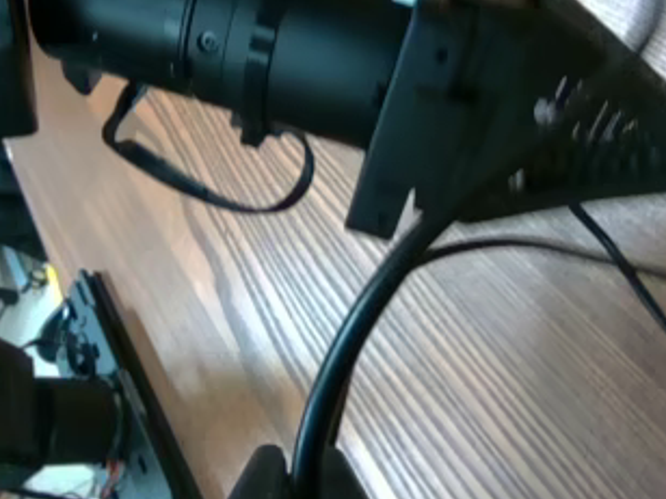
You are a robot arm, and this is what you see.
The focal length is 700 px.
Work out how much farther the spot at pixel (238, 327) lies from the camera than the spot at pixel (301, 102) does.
Looks like 29.9 centimetres.
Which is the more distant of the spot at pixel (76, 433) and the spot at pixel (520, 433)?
The spot at pixel (76, 433) is the farther one.
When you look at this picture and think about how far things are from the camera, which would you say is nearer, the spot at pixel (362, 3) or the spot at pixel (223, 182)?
That's the spot at pixel (362, 3).
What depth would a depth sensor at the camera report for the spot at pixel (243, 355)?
I'd say 47.9 centimetres.
